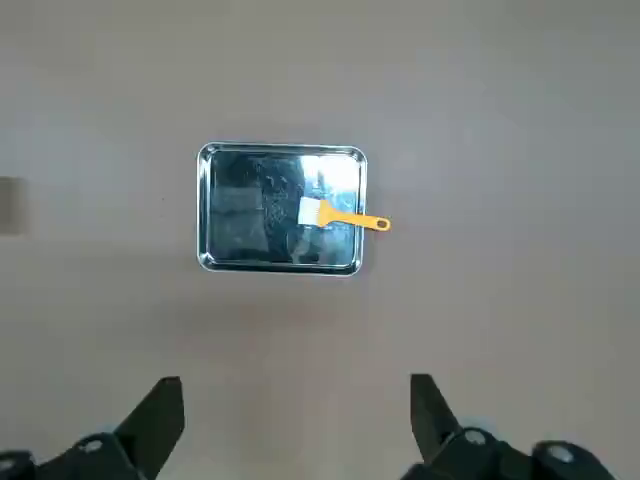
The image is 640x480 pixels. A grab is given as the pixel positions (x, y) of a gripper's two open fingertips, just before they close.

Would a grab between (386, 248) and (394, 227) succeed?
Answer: No

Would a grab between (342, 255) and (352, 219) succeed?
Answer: No

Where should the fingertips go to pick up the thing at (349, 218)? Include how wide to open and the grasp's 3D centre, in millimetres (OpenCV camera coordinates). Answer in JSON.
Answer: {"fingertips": [[358, 232], [363, 207]], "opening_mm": 41, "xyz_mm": [63, -34, 620]}

